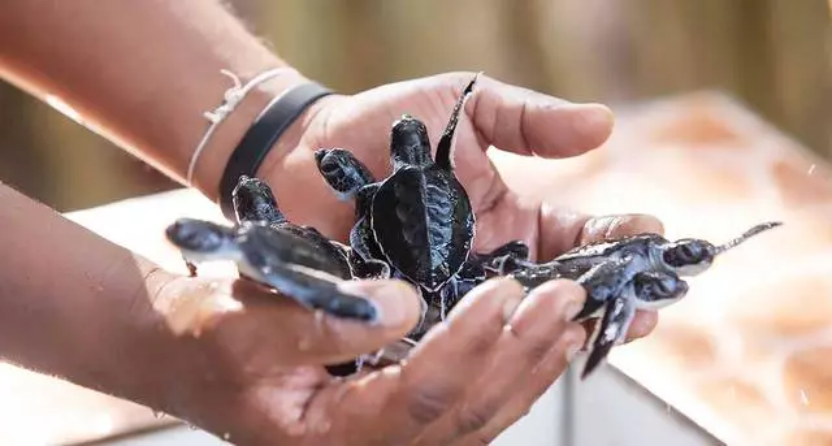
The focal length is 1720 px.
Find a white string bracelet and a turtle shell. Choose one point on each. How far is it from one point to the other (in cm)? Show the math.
White string bracelet: pixel (228, 109), depth: about 73.8 cm
Turtle shell: pixel (423, 224), depth: about 62.6 cm
Offset in the image plane: about 9.6 cm
Depth offset = 73.8 - 62.6 = 11.2 cm
Straight-line distance = sqrt(offset in the image plane^2 + depth offset^2) = sqrt(9.6^2 + 11.2^2) = 14.8 cm
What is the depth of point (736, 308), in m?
0.784
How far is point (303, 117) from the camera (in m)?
0.731
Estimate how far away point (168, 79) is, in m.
0.745
